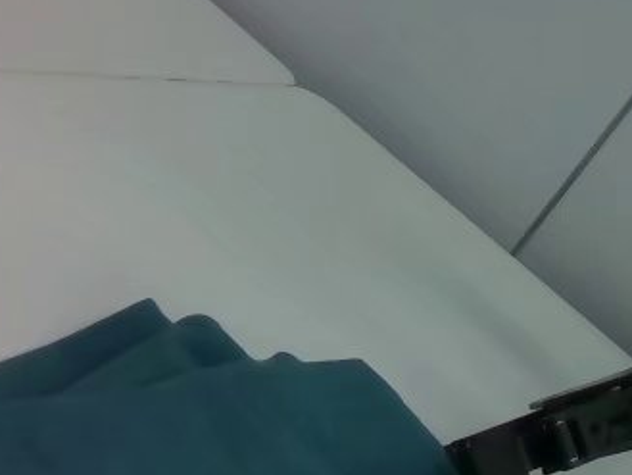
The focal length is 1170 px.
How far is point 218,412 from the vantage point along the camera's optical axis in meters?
0.434

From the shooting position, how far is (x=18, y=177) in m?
0.513

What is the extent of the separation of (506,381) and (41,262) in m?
0.273

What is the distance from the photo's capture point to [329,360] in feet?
1.749

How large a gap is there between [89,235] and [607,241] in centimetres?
43.5

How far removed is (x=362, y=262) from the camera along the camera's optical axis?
2.144 feet

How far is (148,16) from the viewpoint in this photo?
2.620ft

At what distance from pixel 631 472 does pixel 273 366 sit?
257mm

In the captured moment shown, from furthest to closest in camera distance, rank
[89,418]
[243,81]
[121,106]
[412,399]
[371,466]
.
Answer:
[243,81]
[121,106]
[412,399]
[371,466]
[89,418]

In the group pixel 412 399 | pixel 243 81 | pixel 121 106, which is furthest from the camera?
pixel 243 81

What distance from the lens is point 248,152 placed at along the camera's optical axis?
694 millimetres

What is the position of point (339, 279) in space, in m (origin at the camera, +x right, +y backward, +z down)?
(0.012, -0.614, 0.022)

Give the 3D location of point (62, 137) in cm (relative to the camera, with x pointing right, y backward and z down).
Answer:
(-11.9, -56.9, -4.7)

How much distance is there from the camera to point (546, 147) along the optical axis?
832 mm

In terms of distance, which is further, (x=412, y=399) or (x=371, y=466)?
(x=412, y=399)

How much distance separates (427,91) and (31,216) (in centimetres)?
43.8

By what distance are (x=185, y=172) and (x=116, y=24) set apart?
0.170 m

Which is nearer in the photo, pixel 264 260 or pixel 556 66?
pixel 264 260

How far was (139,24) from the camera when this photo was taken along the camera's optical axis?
0.773 metres

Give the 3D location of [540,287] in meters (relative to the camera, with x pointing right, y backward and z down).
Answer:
(0.155, -0.799, 0.035)

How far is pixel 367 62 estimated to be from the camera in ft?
2.922

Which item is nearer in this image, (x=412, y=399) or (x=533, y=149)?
(x=412, y=399)

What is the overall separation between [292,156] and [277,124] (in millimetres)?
44
